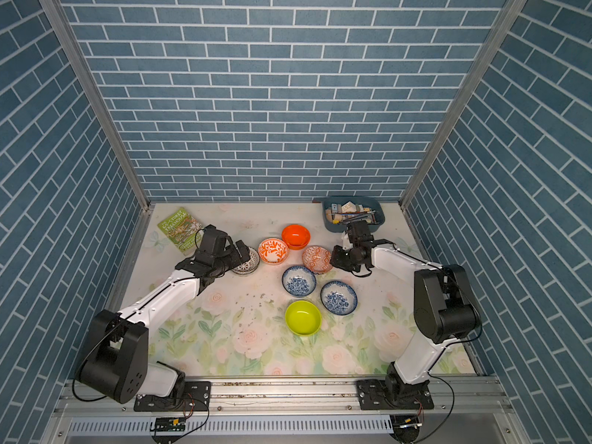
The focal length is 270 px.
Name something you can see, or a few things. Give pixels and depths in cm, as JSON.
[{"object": "plain orange bowl", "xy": [295, 236], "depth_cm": 108.0}, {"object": "lime green bowl", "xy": [304, 318], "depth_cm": 89.3}]
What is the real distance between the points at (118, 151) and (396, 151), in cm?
107.4
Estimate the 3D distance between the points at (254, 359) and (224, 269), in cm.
29.5
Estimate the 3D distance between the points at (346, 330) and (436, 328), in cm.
41.8
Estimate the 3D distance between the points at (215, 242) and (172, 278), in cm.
13.8
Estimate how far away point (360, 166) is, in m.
1.125
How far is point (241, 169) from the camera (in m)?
1.132
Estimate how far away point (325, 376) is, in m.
0.793
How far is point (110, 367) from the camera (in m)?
0.435
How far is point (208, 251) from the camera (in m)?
0.673
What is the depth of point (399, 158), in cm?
110.0
